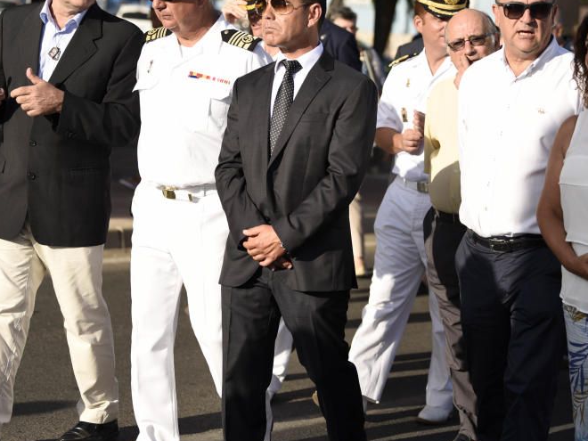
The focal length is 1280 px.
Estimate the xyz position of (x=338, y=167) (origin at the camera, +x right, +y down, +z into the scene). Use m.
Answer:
(0.16, -0.19, 4.55)

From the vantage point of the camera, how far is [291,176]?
4586 millimetres

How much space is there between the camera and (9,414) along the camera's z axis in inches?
213

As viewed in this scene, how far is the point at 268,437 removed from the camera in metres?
5.46

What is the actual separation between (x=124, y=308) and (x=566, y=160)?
15.7 feet

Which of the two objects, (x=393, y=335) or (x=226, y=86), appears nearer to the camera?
(x=226, y=86)

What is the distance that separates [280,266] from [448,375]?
75.1 inches

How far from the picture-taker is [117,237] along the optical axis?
408 inches

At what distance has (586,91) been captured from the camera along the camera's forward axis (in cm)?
443

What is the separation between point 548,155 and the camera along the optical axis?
470cm

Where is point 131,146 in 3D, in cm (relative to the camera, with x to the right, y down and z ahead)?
(-210, -95, 1653)

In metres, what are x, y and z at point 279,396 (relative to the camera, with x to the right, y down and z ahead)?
(-0.07, 0.90, 6.56)

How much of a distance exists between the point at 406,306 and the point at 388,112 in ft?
3.19

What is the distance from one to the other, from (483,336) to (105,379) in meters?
1.69

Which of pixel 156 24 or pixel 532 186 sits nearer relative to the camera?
pixel 532 186

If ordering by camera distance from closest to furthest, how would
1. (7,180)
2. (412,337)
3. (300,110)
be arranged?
1. (300,110)
2. (7,180)
3. (412,337)

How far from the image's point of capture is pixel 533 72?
15.6ft

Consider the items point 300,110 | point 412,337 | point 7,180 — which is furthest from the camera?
point 412,337

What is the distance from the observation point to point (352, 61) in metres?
8.13

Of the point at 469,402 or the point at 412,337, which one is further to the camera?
the point at 412,337

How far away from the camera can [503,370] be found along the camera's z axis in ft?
16.2

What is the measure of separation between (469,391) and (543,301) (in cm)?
103

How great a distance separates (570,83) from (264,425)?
1.70 meters
